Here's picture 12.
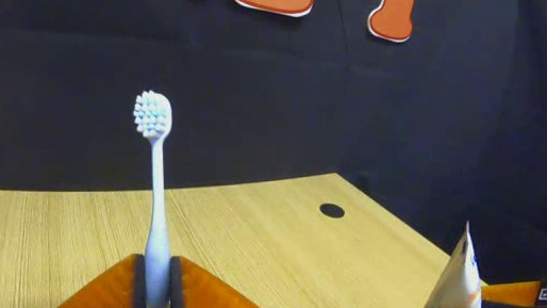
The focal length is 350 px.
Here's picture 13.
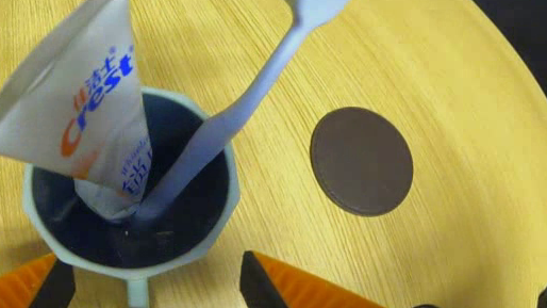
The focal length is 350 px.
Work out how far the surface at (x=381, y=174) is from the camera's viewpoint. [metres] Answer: The surface at (x=381, y=174) has a depth from the camera of 0.285 meters.
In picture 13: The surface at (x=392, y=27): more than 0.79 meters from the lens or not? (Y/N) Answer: N
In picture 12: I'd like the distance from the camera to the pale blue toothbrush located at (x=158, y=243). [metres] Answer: Looking through the camera, the pale blue toothbrush located at (x=158, y=243) is about 0.127 meters away.
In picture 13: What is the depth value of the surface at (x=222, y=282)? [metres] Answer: The scene depth at the surface at (x=222, y=282) is 0.210 meters.
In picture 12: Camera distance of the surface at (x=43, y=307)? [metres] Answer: The surface at (x=43, y=307) appears at a camera distance of 0.315 meters.
